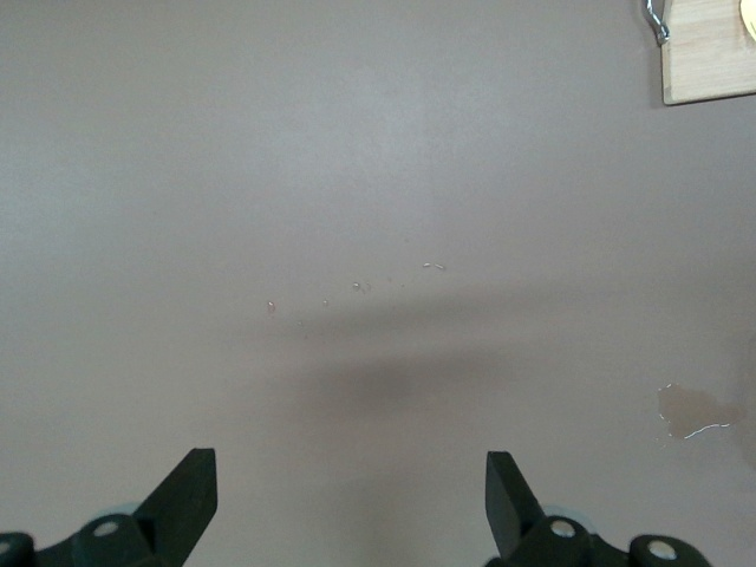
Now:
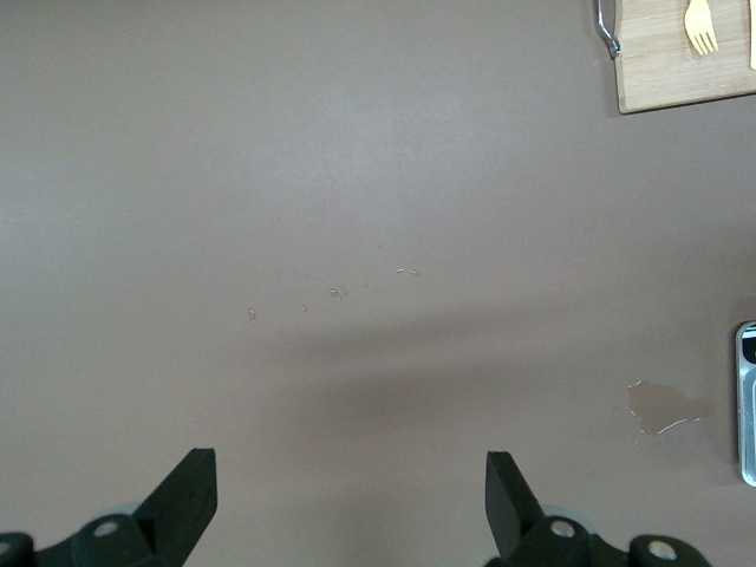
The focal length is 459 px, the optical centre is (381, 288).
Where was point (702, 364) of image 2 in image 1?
[735, 369]
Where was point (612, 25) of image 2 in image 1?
[661, 9]
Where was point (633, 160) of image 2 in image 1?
[675, 154]
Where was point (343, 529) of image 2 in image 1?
[359, 527]
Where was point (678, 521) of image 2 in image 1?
[702, 527]
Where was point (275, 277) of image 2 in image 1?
[296, 269]
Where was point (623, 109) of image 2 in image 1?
[667, 100]
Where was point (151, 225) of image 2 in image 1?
[167, 211]
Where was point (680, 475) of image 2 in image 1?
[707, 481]
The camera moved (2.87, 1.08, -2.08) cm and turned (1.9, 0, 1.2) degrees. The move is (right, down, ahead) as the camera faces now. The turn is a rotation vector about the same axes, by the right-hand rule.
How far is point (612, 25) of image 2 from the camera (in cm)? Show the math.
In image 1: (661, 9)
Lens distortion: small
Corrected for the turn = (661, 9) rotated by (-1.9, 0, -1.2) degrees = (650, 24)
Disparity in x = 650 − 612 = 38 px
Pixels from centre = 650 − 381 = 269 px
Depth = (focal length × move right − pixels from centre × move ahead) / disparity = (459 × 2.87 − 269 × (-2.08)) / 38 = (1317.33 − (-559.52)) / 38 = 1876.85 / 38 = 49.4 cm
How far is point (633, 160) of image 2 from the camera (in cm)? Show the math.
In image 1: (675, 154)
Lens distortion: small
Corrected for the turn = (675, 154) rotated by (-1.9, 0, -1.2) degrees = (670, 164)
Disparity in x = 670 − 633 = 37 px
Pixels from centre = 670 − 381 = 289 px
Depth = (focal length × move right − pixels from centre × move ahead) / disparity = (459 × 2.87 − 289 × (-2.08)) / 37 = (1317.33 − (-601.12)) / 37 = 1918.45 / 37 = 51.9 cm
